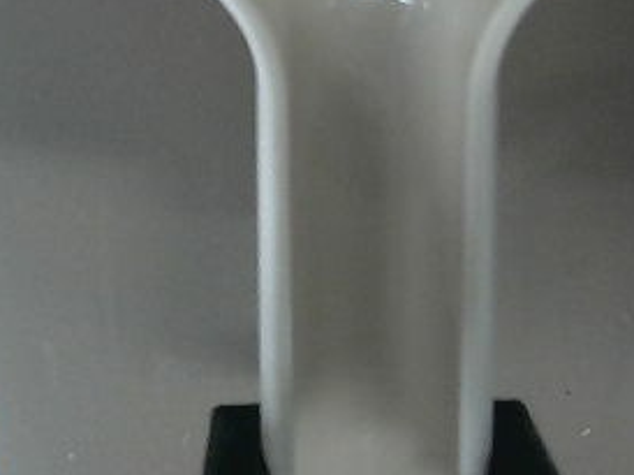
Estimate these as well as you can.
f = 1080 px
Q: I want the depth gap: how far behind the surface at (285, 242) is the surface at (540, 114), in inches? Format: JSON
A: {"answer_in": 2.6}
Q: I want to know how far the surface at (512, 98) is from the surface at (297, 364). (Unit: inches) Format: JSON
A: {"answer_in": 3.4}
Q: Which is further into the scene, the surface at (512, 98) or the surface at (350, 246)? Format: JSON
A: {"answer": "surface at (512, 98)"}
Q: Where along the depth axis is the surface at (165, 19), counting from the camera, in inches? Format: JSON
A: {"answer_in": 8.2}
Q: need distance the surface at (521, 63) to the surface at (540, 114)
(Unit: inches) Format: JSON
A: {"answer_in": 0.4}
